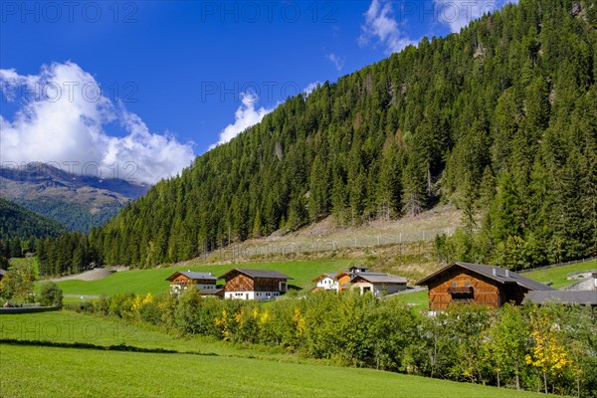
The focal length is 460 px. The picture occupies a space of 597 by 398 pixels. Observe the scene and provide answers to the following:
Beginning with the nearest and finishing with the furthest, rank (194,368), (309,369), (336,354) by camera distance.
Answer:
(194,368) → (309,369) → (336,354)

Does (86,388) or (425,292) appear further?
(425,292)

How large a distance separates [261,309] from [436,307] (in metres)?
21.4

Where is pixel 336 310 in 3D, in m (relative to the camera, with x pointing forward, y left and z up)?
(42.62, -3.56, -10.40)

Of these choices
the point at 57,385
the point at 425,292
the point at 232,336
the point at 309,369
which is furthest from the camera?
the point at 425,292

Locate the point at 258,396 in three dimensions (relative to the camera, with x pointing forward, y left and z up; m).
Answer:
(20.73, 1.82, -8.93)

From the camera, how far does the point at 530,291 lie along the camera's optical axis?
51281 millimetres

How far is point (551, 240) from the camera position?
76.0m

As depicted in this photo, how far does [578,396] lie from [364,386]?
580 inches

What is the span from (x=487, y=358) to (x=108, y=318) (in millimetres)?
60646

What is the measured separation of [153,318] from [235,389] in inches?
1969

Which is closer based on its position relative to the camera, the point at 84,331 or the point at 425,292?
the point at 84,331

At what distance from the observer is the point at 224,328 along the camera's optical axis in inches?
2180

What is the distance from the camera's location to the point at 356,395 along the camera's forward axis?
23125 mm

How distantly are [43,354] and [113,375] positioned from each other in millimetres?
9092

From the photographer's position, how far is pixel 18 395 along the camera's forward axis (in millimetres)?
16938

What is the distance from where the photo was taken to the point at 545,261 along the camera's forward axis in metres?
75.3

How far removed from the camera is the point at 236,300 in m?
57.5

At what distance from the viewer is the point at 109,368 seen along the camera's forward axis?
993 inches

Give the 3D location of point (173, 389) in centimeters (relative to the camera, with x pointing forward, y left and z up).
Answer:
(2077, 565, -863)

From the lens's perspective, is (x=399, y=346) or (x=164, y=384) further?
(x=399, y=346)

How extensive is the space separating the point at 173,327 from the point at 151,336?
19.6 ft

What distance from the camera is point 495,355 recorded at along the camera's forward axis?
108 ft
